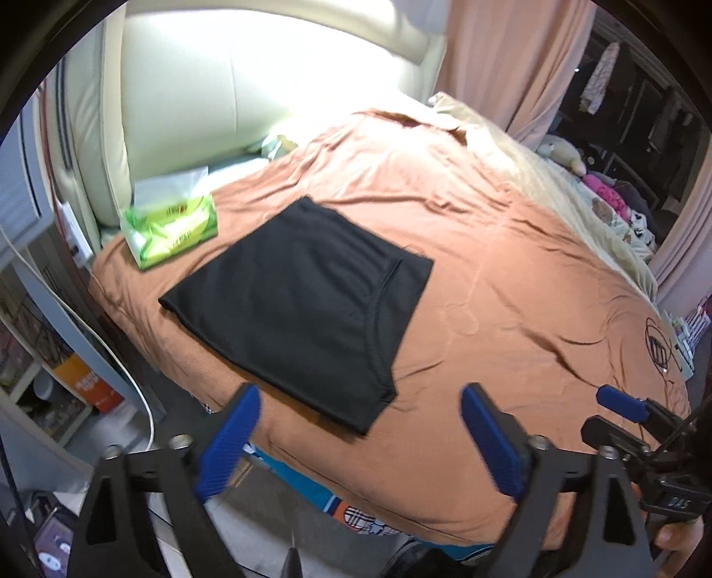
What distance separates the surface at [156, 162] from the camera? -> Estimated at 13 inches.
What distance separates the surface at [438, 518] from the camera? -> Estimated at 7 inches.
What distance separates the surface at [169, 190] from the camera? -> Estimated at 10 inches.
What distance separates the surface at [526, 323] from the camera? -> Estimated at 15 inches.
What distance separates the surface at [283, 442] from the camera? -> Estimated at 8 inches.
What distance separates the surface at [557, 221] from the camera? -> Estimated at 29 inches.
